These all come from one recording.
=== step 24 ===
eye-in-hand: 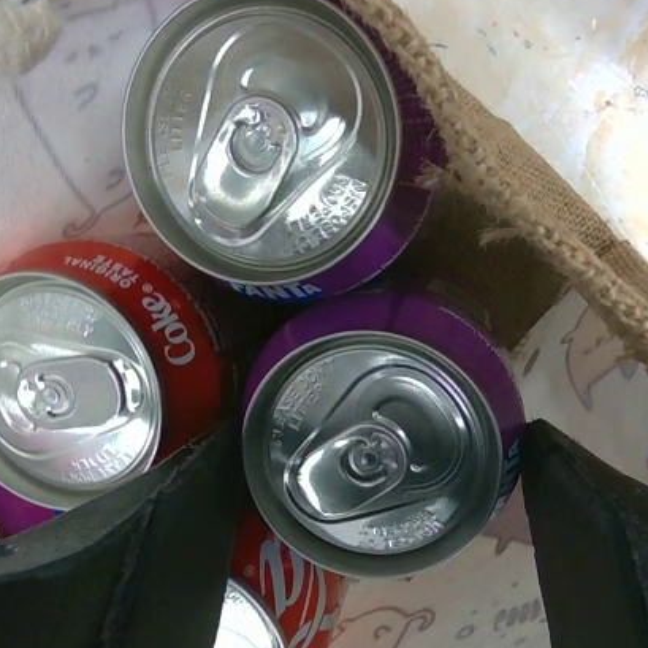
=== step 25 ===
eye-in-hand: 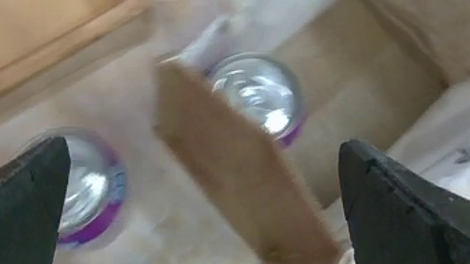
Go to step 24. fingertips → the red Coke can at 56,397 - 7 centimetres
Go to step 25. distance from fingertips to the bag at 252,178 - 15 centimetres
